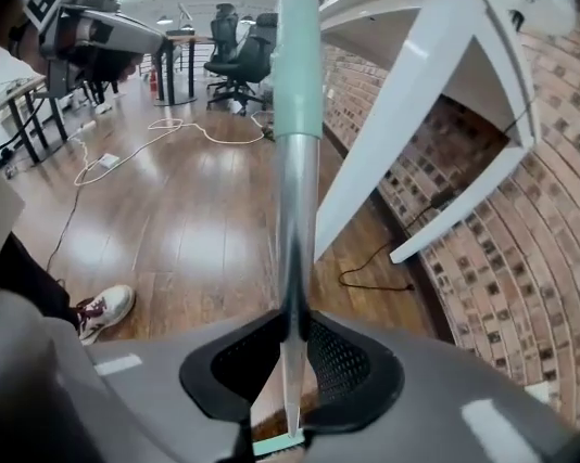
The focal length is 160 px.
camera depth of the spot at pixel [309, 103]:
6.6 cm
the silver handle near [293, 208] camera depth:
8.0 cm
